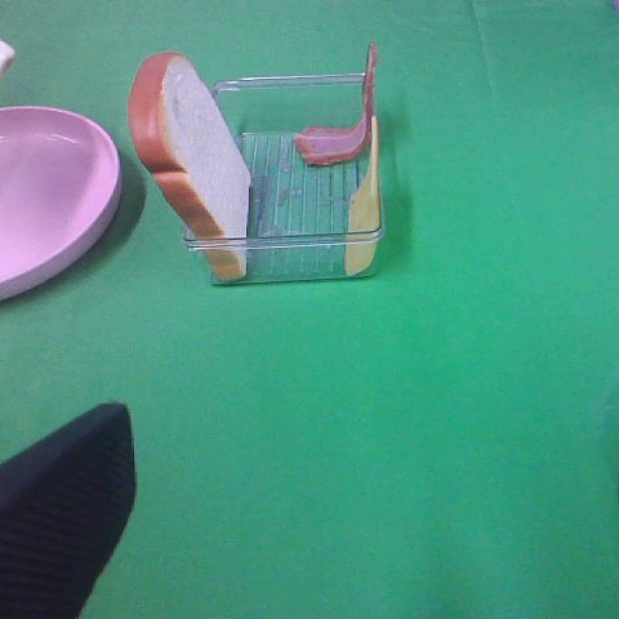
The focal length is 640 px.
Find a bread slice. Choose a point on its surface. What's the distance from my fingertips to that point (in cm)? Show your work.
Where the fingertips would meet: at (384, 454), depth ~ 12.0 cm
Bread slice: at (183, 142), depth ~ 39.1 cm
Forward = object depth - fingertip depth = 39.1 - 12.0 = 27.1 cm
Right of the fingertips ~ -12.1 cm
Down from the fingertips ~ -11.9 cm
Distance = sqrt(forward**2 + right**2 + down**2) = sqrt(27.1**2 + (-12.1)**2 + (-11.9)**2) = 32.0 cm
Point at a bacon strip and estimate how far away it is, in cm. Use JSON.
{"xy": [321, 145], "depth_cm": 54.0}
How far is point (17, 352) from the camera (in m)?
0.42
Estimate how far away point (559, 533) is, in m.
0.34
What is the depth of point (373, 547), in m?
0.34
